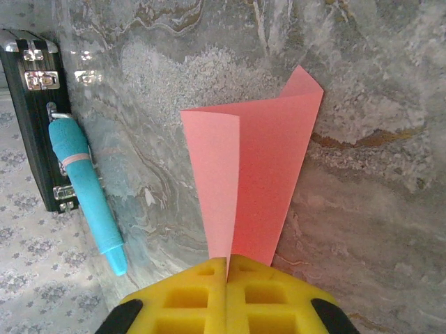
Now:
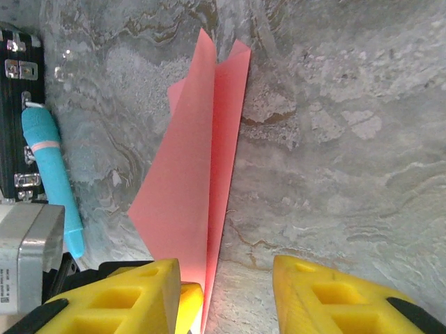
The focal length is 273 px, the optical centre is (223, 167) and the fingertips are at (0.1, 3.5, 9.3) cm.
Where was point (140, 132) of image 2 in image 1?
[169, 147]
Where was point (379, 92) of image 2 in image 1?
out of view
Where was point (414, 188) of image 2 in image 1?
out of view
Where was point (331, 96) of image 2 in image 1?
out of view
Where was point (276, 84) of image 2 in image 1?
[379, 81]
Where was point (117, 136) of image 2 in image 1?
[144, 150]
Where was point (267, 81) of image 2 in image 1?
[362, 77]
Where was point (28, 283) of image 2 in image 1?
out of view
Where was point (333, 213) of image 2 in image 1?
out of view
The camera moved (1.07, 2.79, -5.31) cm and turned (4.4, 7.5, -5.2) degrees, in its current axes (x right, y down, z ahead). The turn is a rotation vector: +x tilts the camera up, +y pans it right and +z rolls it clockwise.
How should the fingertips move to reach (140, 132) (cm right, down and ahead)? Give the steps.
Same point in image 1: (169, 147)
Lens distortion: small
With the camera's turn undone = (169, 147) rotated by (-4.4, -7.5, 5.2) degrees = (132, 161)
Shift in y = 161 - 132 = 29 px
Pixels from centre = 161 - 167 = -6 px
Depth = (focal length × move down - pixels from centre × move ahead) / shift = (273 × 2.79 - (-6) × (-5.31)) / 29 = (761.67 - 31.86) / 29 = 729.81 / 29 = 25.2 cm
Right of the camera = (x - centre x) × depth / focal length = (140 - 223) × 25.2 / 273 = -7.7 cm
Down from the camera = (y - centre y) × depth / focal length = (132 - 167) × 25.2 / 273 = -3.2 cm
From the fingertips = (right, down, depth) - fingertips = (-7.7, -3.2, 25.2) - (0.1, 3.5, 9.3) = (-7.8, -6.7, 15.9) cm
Between the fingers? no
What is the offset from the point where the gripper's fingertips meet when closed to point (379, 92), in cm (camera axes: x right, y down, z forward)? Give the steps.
Same point in image 1: out of view, so can't triangulate
Depth by eye ≈ 10.9 cm
Right of the camera = (x - centre x) × depth / focal length = (379 - 223) × 10.9 / 273 = 6.2 cm
Down from the camera = (y - centre y) × depth / focal length = (92 - 167) × 10.9 / 273 = -3.0 cm
From the fingertips = (right, down, depth) - fingertips = (6.2, -3.0, 10.9) - (0.1, 3.5, 9.3) = (6.1, -6.5, 1.6) cm
Between the fingers? no
